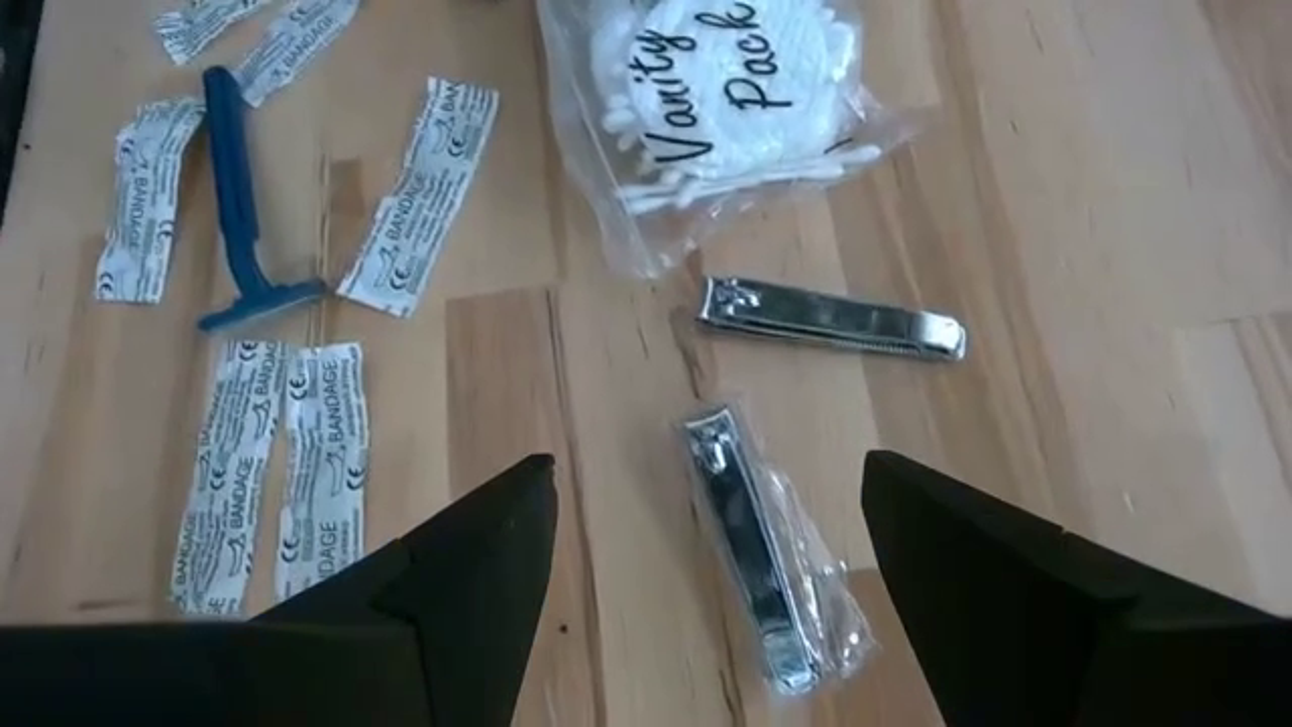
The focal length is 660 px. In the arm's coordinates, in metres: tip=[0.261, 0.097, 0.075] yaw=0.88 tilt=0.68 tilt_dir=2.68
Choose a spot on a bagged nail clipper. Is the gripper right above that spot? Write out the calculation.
Bagged nail clipper: at (766, 556)
Spot straight below the gripper: (748, 510)
Gap right in the picture ≈ 0.005 m
Gap up in the picture ≈ -0.012 m
Picture right, in the arm's axes = (cos(yaw), sin(yaw)) = (cos(0.88), sin(0.88)) = (0.637, 0.771)
Picture up, in the arm's axes = (-sin(yaw), cos(yaw)) = (-0.771, 0.637)
Move = gap right * picture right + gap up * picture up = 0.005 * (0.637, 0.771) + (-0.012) * (-0.771, 0.637) = (0.012, -0.004) m
Target = tip + move = (0.261, 0.097) + (0.012, -0.004) = (0.273, 0.093) m
Distance to move = sqrt(0.012^2 + (-0.004)^2) = 0.013 m
Lined up (within 0.02 m)? 0.013 < 0.02, so yes
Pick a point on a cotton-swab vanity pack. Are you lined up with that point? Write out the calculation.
Cotton-swab vanity pack: at (707, 101)
Spot straight below the gripper: (748, 510)
Gap right in the picture ≈ -0.007 m
Gap up in the picture ≈ 0.116 m
Picture right, in the arm's axes = (cos(yaw), sin(yaw)) = (cos(0.88), sin(0.88)) = (0.637, 0.771)
Picture up, in the arm's axes = (-sin(yaw), cos(yaw)) = (-0.771, 0.637)
Move = gap right * picture right + gap up * picture up = -0.007 * (0.637, 0.771) + 0.116 * (-0.771, 0.637) = (-0.094, 0.068) m
Target = tip + move = (0.261, 0.097) + (-0.094, 0.068) = (0.167, 0.165) m
Distance to move = sqrt((-0.094)^2 + 0.068^2) = 0.116 m
Lined up (within 0.02 m)? 0.116 >= 0.02, so no
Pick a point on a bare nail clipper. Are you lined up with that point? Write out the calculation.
Bare nail clipper: at (832, 320)
Spot straight below the gripper: (748, 510)
Gap right in the picture ≈ 0.027 m
Gap up in the picture ≈ 0.056 m
Picture right, in the arm's axes = (cos(yaw), sin(yaw)) = (cos(0.88), sin(0.88)) = (0.637, 0.771)
Picture up, in the arm's axes = (-sin(yaw), cos(yaw)) = (-0.771, 0.637)
Move = gap right * picture right + gap up * picture up = 0.027 * (0.637, 0.771) + 0.056 * (-0.771, 0.637) = (-0.026, 0.056) m
Target = tip + move = (0.261, 0.097) + (-0.026, 0.056) = (0.235, 0.153) m
Distance to move = sqrt((-0.026)^2 + 0.056^2) = 0.062 m
Lined up (within 0.02 m)? 0.062 >= 0.02, so no
